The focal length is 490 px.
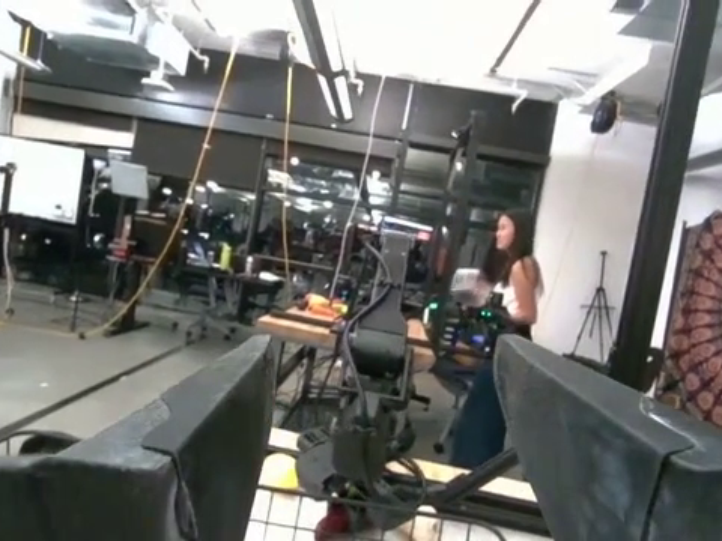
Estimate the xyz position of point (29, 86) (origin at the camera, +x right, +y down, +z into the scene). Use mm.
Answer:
(-3052, -1696, 4326)

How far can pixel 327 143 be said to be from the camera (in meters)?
4.468

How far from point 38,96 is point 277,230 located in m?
2.527

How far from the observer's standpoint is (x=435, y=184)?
177.24 inches

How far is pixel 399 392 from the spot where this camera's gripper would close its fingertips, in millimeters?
470

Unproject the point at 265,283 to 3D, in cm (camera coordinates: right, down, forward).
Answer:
(-77.8, 10.4, 392.8)

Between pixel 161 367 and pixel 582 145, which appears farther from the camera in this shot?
pixel 582 145

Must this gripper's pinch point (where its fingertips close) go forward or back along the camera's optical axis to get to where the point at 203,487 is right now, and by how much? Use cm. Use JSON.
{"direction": "back", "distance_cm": 4.5}

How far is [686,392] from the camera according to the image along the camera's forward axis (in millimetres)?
2963

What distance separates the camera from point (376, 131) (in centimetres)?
451.3

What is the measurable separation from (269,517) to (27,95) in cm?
510.5

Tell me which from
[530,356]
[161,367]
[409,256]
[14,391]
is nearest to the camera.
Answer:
[530,356]

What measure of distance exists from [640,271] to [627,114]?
4.683 m

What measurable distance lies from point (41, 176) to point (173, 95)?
1341mm

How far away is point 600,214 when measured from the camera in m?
4.637

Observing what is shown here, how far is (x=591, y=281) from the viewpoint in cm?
466.1

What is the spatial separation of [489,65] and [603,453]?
15.160 feet

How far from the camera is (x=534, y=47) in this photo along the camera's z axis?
3850mm

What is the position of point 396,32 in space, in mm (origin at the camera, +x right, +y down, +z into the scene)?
(272, -1858, 3815)

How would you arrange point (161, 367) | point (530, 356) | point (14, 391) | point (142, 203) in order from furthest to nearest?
1. point (142, 203)
2. point (161, 367)
3. point (14, 391)
4. point (530, 356)

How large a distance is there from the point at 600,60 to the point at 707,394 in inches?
104.25

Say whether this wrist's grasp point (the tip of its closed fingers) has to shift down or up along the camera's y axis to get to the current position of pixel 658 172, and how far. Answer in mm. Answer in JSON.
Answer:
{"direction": "up", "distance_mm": 160}

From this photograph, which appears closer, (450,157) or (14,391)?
(14,391)

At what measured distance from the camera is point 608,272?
464.1 centimetres

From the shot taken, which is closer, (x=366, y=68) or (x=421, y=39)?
(x=421, y=39)

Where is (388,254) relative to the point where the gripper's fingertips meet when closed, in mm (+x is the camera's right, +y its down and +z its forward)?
(33, -43, 589)

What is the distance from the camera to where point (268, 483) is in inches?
27.62
